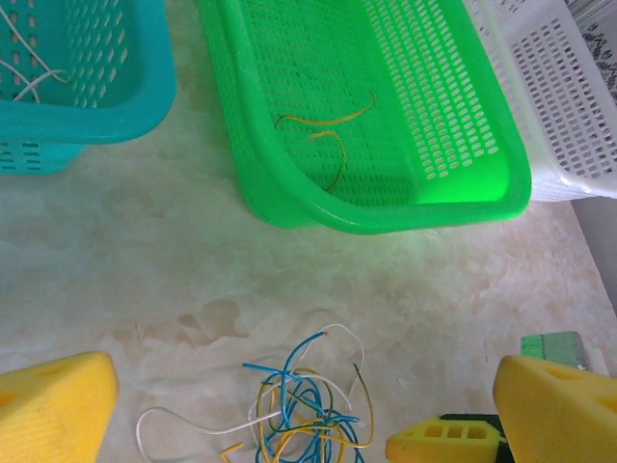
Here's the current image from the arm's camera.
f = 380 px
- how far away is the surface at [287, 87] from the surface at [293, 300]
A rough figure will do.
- 19 centimeters.
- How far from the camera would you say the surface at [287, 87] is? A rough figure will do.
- 34 centimeters.
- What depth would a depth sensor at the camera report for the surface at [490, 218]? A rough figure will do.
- 27 centimeters.
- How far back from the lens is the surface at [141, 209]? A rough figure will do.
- 24 centimeters.
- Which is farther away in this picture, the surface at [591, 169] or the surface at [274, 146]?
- The surface at [591, 169].
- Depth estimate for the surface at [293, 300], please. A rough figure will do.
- 27 centimeters.
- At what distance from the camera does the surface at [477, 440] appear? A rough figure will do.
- 20 centimeters.
